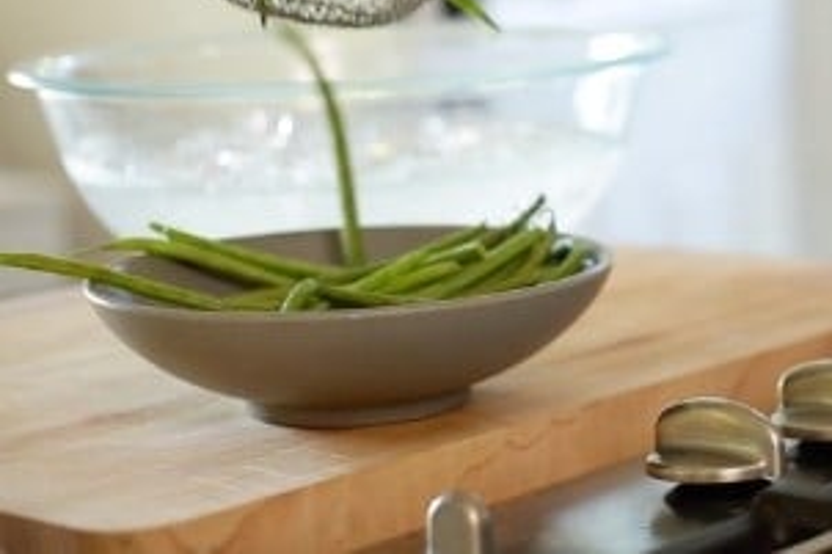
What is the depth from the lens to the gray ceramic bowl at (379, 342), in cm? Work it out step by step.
Edge pixels: (88, 305), (611, 276)
Real span across the view ~ 21.5 cm
Apparent span = sqrt((611 - 88)**2 + (305 - 276)**2) = 524 px
Focal length ~ 3780 px
Distance from the camera = focal length * real span / apparent span = 3780 * 21.5 / 524 = 155.1 cm
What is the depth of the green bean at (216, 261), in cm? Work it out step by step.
Edge pixels: (131, 237), (293, 282)
Real span across the view ~ 7.3 cm
Apparent span = sqrt((293 - 131)**2 + (282 - 237)**2) = 168 px
Distance from the camera = focal length * real span / apparent span = 3780 * 7.3 / 168 = 164.2 cm
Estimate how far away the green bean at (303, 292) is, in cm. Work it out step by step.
Edge pixels: (280, 304), (328, 304)
Real span across the view ~ 2.0 cm
Apparent span = 328 - 280 = 48 px
Distance from the camera = focal length * real span / apparent span = 3780 * 2.0 / 48 = 157.5 cm
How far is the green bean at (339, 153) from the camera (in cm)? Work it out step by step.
Edge pixels: (293, 25), (364, 262)
Real span across the view ~ 10.9 cm
Apparent span = sqrt((364 - 293)**2 + (262 - 25)**2) = 247 px
Distance from the camera = focal length * real span / apparent span = 3780 * 10.9 / 247 = 166.8 cm
